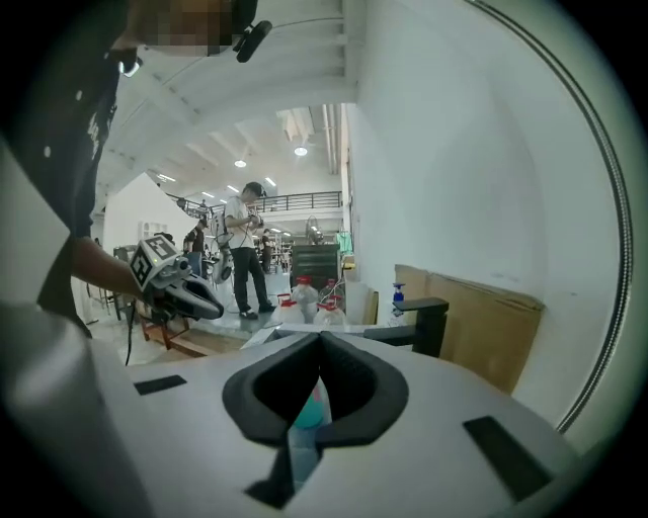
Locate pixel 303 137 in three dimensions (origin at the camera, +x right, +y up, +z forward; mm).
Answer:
(-631, 4114, 4454)

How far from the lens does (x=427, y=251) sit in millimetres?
425

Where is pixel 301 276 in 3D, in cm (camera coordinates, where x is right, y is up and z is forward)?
(-19.5, -19.8, 143.7)

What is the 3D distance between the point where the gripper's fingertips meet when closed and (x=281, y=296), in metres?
1.135

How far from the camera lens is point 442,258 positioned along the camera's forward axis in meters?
0.346

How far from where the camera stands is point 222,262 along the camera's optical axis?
5.098 feet

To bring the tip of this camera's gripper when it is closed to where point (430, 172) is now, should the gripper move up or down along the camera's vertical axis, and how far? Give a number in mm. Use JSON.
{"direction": "up", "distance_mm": 304}

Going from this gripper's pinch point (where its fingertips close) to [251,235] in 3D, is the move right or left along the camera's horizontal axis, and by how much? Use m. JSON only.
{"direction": "left", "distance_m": 0.787}

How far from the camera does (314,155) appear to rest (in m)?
5.297

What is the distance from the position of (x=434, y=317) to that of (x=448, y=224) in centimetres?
24.4

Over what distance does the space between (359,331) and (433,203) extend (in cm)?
46.3

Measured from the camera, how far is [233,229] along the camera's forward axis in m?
1.487

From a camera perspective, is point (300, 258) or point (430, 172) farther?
point (300, 258)

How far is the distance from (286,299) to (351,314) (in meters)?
0.586

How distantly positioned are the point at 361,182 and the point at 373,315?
1.393 metres

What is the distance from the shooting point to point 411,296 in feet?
1.636

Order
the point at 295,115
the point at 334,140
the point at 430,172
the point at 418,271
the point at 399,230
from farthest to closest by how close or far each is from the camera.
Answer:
the point at 334,140 → the point at 295,115 → the point at 399,230 → the point at 418,271 → the point at 430,172

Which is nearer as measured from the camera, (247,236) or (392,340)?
(392,340)

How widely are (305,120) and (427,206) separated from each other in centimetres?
527.4

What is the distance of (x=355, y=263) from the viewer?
2387mm

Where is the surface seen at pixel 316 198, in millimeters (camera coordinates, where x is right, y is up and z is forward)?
(-205, 2279, 5827)

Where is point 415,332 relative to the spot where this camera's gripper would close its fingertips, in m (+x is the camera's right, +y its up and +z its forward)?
(0.187, -0.094, 0.140)

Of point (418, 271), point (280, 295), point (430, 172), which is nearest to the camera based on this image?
point (430, 172)

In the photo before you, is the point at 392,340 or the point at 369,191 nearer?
the point at 392,340

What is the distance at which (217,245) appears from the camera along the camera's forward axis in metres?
1.492

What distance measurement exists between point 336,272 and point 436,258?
1.153 m

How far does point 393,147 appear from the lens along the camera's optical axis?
60.5 cm
